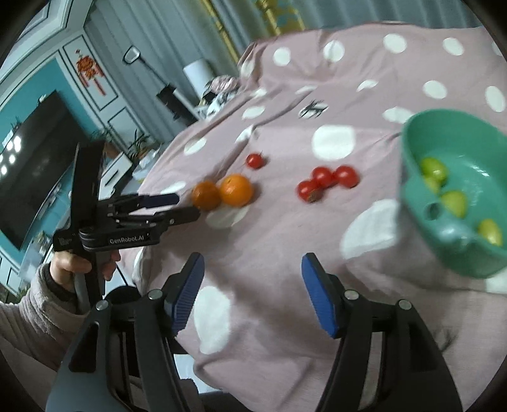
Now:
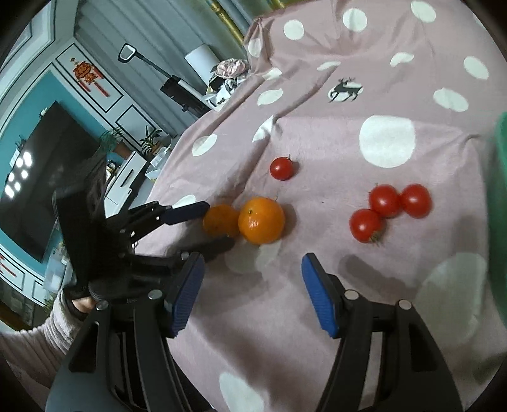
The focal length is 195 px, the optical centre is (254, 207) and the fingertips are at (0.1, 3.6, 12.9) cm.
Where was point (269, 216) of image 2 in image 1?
[242, 186]
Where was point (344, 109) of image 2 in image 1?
[308, 122]
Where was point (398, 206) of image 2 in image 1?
[331, 178]
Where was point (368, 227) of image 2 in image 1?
[308, 190]
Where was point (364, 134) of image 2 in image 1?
[317, 137]
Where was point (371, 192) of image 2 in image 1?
[313, 170]
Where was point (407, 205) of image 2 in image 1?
[339, 179]
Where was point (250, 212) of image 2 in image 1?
[229, 181]
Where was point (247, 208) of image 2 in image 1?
[226, 179]
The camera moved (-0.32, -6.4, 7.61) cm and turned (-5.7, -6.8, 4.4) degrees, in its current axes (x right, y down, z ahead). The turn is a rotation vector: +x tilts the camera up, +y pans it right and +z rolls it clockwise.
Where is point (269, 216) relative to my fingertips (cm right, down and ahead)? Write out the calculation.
In image 1: (242, 186)
Lens distortion: small
With the camera's turn undone = (242, 186) rotated by (5.7, 6.8, -4.4) degrees = (263, 166)
Parallax in y = 166 − 216 = -50 px
Pixels from centre = 166 − 207 = -41 px
Depth = (focal length × move down − pixels from centre × move ahead) ÷ parallax = (195 × (-6.4) − (-41) × 7.61) ÷ (-50) = (-1248 − (-312.01)) ÷ (-50) = -935.99 ÷ (-50) = 18.7 cm
Right of the camera = (x − centre x) × depth ÷ focal length = (269 − 254) × 18.7 ÷ 195 = 1.4 cm
Down from the camera = (y − centre y) × depth ÷ focal length = (216 − 207) × 18.7 ÷ 195 = 0.9 cm
From the fingertips = (right, down, depth) − fingertips = (1.4, 0.9, 18.7) − (0.1, 3.6, 12.9) = (1.3, -2.7, 5.8) cm
Between the fingers? no
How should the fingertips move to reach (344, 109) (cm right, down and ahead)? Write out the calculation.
In image 1: (308, 122)
Lens distortion: too large to triangulate
Depth by eye ≈ 25.0 cm
Right of the camera ≈ 13.8 cm
Down from the camera ≈ -15.1 cm
From the fingertips = (right, down, depth) − fingertips = (13.8, -15.1, 25.0) − (0.1, 3.6, 12.9) = (13.7, -18.7, 12.1) cm
Between the fingers? no
